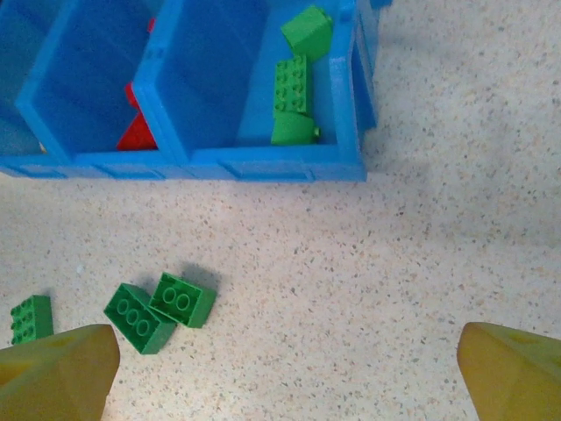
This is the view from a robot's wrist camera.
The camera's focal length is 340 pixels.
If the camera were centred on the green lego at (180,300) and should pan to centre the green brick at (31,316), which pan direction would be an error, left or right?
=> Right.
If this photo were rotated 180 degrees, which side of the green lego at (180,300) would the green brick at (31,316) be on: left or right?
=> Right.
